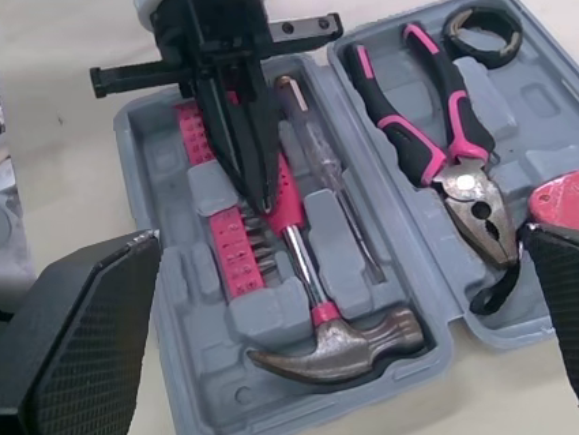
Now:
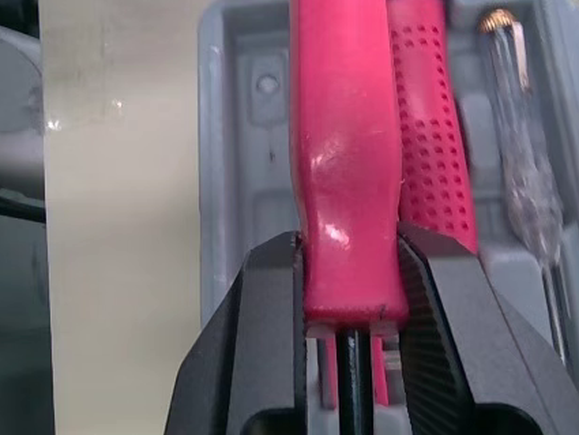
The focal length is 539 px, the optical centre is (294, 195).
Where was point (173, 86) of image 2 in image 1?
[105, 164]
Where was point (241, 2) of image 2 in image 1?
[138, 105]
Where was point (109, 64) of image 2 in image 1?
[62, 162]
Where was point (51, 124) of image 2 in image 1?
[27, 204]
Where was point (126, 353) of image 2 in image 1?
hidden
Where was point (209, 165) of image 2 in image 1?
[133, 188]
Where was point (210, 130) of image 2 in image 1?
[131, 170]
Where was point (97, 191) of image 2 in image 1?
[64, 232]
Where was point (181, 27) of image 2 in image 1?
[105, 132]
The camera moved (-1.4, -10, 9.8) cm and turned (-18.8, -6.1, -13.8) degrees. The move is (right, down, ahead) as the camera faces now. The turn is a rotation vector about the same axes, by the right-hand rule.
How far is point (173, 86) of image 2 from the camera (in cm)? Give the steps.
Match in image 1: (105, 164)
Lens distortion: small
Corrected for the turn = (105, 164) rotated by (18.8, 6.1, 13.8) degrees = (189, -60)
Disparity in y = -60 − 86 = -146 px
Pixels from centre = -60 − 195 = -255 px
Depth = (focal length × move down − pixels from centre × move ahead) ÷ disparity = (539 × (-10) − (-255) × 9.8) ÷ (-146) = (-5390 − (-2499)) ÷ (-146) = -2891 ÷ (-146) = 19.8 cm
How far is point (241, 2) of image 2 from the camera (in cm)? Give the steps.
Match in image 1: (138, 105)
Lens distortion: small
Corrected for the turn = (138, 105) rotated by (18.8, 6.1, 13.8) degrees = (234, -122)
Disparity in y = -122 − 2 = -124 px
Pixels from centre = -122 − 195 = -317 px
Depth = (focal length × move down − pixels from centre × move ahead) ÷ disparity = (539 × (-10) − (-317) × 9.8) ÷ (-124) = (-5390 − (-3106.6)) ÷ (-124) = -2283.4 ÷ (-124) = 18.4 cm
